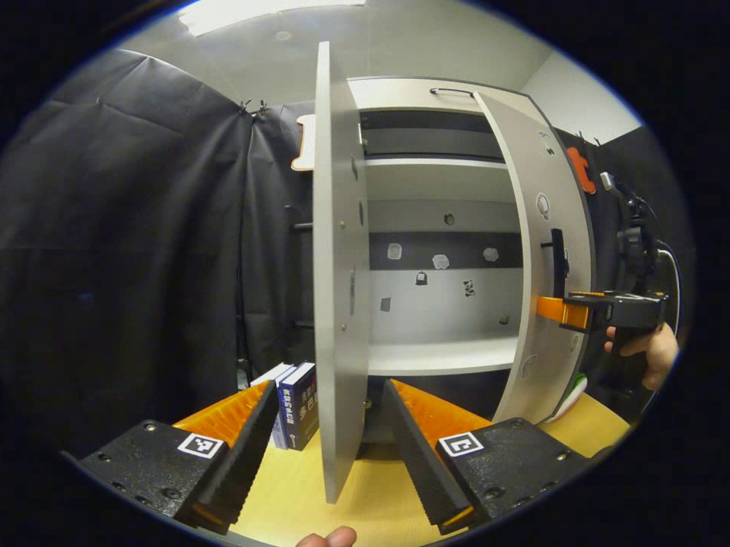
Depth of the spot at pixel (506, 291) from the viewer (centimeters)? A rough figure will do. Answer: Approx. 66 cm
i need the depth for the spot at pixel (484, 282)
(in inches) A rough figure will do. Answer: Approx. 26 in
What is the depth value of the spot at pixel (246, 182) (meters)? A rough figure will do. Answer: Approx. 0.73 m
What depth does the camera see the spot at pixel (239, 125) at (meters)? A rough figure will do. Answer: Approx. 0.67 m
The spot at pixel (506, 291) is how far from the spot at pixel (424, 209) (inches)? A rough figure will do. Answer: Approx. 15 in
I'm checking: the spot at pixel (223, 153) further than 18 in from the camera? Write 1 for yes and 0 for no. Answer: 1
